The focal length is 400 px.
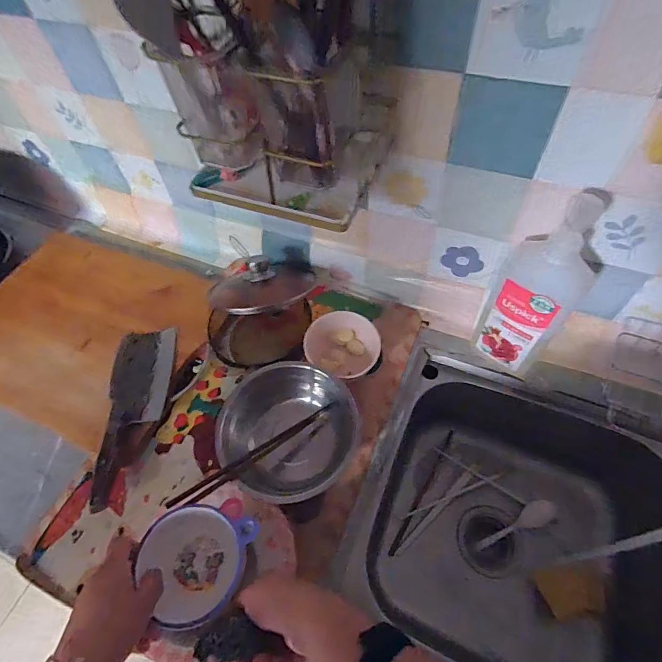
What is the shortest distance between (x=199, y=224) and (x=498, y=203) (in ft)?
1.83

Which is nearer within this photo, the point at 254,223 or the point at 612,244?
the point at 612,244

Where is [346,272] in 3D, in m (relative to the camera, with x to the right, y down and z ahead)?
(0.028, -0.104, 0.720)

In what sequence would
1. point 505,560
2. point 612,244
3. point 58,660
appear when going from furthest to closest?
point 505,560, point 612,244, point 58,660

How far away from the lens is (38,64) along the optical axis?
65.0 centimetres

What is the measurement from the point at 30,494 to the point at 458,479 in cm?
68.3

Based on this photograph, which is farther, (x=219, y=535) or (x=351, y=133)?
(x=219, y=535)

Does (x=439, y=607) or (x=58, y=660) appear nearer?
(x=58, y=660)

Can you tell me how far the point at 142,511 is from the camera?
55.0cm

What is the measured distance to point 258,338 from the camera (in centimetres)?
68.4

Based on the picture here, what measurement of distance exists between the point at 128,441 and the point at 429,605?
0.54 meters

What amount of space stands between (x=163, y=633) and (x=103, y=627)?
0.240 feet

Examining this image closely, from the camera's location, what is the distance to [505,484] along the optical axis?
76.1 cm

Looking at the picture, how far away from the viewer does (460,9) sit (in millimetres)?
366

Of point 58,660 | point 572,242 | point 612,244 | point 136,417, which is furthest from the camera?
point 136,417

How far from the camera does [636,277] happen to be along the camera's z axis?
1.676 ft

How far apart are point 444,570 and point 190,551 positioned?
442 millimetres

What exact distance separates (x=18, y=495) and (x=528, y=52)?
82.4 cm

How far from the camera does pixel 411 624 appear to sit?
2.087ft

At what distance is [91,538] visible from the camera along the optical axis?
536 millimetres

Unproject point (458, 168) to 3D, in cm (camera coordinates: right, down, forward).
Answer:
(15.7, -20.1, 49.7)

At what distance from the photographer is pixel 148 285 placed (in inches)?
29.86

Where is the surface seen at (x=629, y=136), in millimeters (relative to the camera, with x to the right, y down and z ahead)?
(300, -195, 405)
